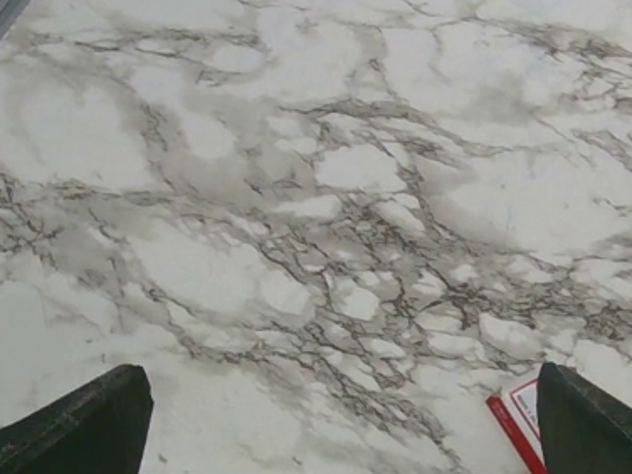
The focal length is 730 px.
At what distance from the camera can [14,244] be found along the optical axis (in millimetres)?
442

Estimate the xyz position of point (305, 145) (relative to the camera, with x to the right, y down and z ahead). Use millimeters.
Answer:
(-6, -60, 490)

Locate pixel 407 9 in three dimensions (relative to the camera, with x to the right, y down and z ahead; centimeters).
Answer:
(7.1, -17.3, 56.4)

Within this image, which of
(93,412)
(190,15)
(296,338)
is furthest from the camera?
(190,15)

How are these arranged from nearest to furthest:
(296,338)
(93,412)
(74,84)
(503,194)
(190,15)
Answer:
(93,412) < (296,338) < (503,194) < (74,84) < (190,15)

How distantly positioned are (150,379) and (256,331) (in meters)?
0.063

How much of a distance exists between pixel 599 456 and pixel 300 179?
1.251 feet

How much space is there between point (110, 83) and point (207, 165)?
9.6 cm

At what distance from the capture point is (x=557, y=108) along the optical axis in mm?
517

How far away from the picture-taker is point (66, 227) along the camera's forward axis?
0.449 meters

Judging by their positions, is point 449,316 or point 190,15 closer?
point 449,316

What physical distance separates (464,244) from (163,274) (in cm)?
18.4

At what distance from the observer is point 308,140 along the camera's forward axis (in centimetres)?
49.2

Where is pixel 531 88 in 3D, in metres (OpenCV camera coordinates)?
(0.158, -0.108, 0.527)

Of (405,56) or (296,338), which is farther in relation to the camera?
(405,56)

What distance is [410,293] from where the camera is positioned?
434mm

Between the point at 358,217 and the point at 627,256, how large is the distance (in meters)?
0.175

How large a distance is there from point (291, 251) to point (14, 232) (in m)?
0.164

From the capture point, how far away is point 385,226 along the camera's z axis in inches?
18.05

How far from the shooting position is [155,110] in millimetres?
500

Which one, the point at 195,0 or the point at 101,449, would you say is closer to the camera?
the point at 101,449

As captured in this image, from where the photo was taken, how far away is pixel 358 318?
423 mm

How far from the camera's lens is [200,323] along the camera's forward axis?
419mm
